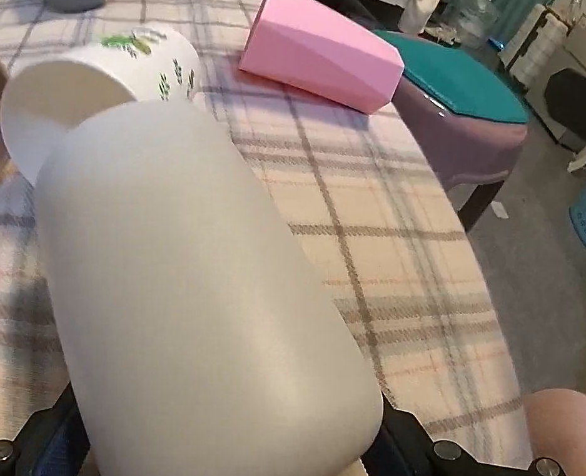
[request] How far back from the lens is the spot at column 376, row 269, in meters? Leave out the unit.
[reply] 0.182
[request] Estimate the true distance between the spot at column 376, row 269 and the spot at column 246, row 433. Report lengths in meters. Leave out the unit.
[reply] 0.131
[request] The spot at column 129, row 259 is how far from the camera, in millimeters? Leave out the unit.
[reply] 74
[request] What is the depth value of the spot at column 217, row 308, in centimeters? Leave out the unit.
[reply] 7.2
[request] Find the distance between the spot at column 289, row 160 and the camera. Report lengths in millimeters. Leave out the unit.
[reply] 206
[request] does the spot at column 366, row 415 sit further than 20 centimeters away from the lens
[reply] no
